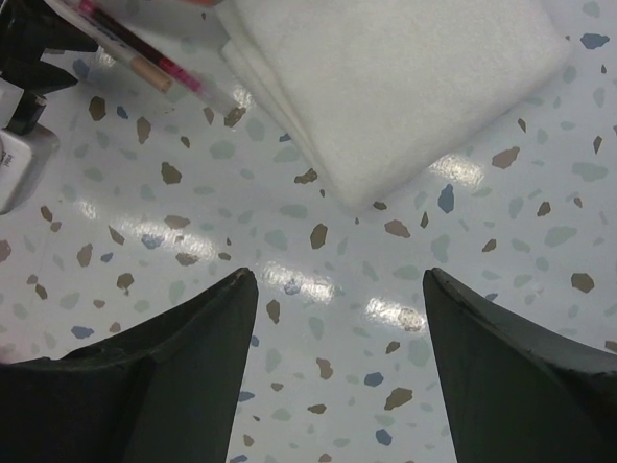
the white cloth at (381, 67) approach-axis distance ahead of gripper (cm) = 17.8
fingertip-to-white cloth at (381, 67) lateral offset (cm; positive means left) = -2.8
